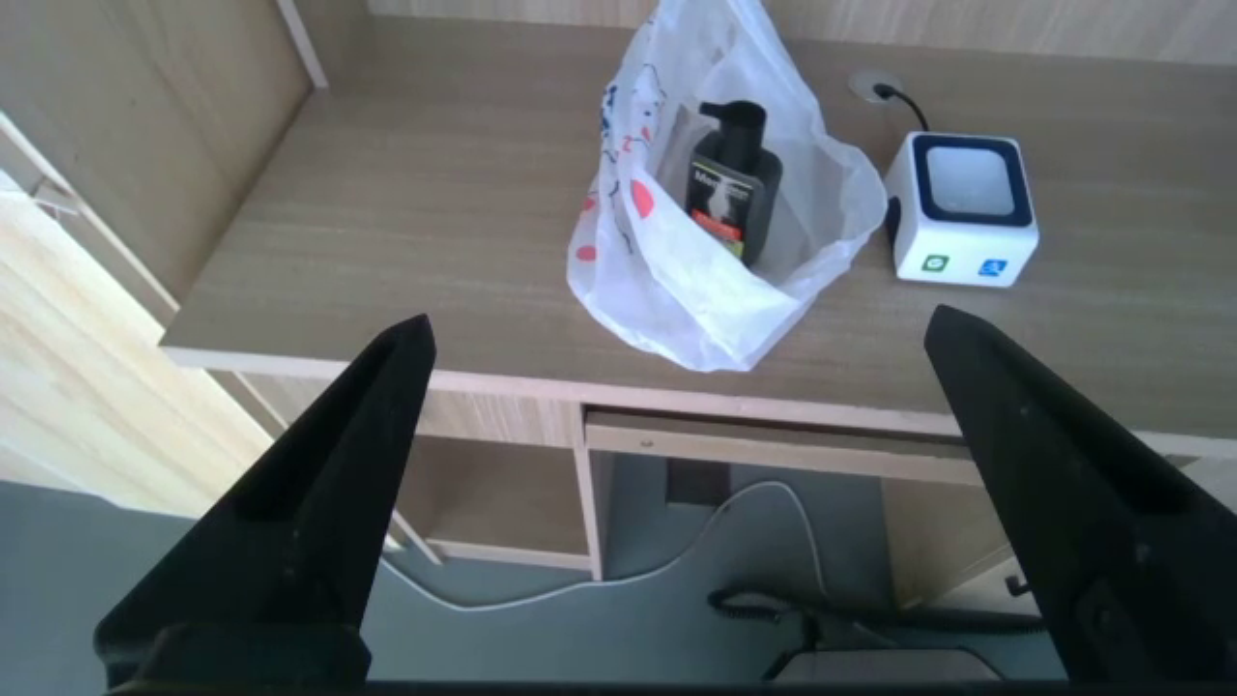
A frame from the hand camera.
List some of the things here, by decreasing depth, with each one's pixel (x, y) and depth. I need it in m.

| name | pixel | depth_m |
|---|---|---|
| white plastic bag | [636, 261] | 0.459 |
| black pump bottle | [733, 180] | 0.444 |

